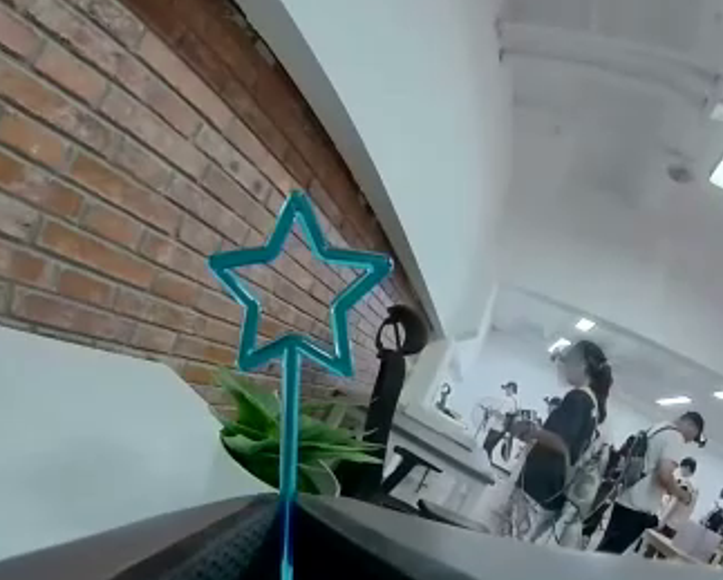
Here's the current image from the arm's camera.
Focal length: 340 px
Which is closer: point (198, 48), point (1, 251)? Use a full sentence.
Between point (198, 48) and point (1, 251), the one closer to the camera is point (1, 251).

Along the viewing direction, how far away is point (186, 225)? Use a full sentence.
The camera depth at point (186, 225) is 24.3 inches.

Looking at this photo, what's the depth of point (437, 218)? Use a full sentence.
In camera coordinates, point (437, 218) has a depth of 62.0 inches.

